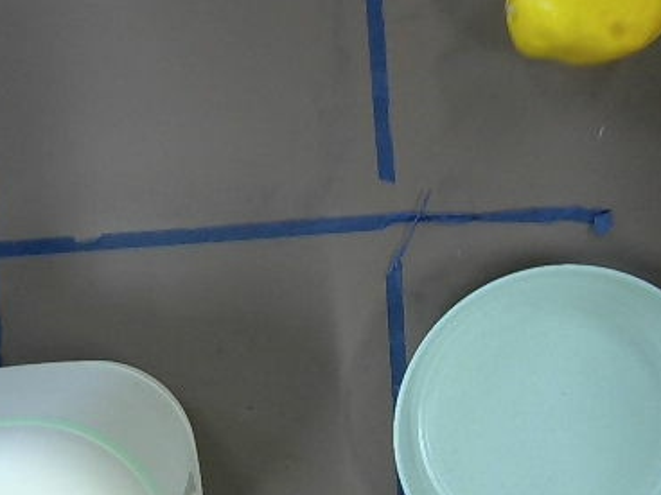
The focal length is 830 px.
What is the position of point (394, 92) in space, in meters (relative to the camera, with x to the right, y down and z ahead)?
(0.038, -0.093, 0.495)

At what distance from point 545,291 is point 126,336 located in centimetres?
25.4

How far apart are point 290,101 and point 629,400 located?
27.5 cm

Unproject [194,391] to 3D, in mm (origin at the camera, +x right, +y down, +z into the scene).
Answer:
(-84, 89, 511)

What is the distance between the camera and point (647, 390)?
1.675ft

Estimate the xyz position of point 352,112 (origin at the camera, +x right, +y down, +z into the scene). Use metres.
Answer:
(0.013, -0.081, 0.496)

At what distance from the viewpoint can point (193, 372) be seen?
510 mm

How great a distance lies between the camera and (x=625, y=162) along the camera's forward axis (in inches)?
19.82

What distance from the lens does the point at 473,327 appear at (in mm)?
497

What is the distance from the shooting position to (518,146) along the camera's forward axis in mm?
501

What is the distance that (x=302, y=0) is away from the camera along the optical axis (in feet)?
1.602

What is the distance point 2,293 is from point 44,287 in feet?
0.084

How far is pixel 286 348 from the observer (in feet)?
1.673

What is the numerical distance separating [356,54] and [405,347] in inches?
7.08

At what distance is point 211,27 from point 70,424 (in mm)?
249

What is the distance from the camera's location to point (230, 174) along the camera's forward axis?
0.498 m

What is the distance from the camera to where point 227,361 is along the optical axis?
0.510 m

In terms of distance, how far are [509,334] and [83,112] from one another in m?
0.287
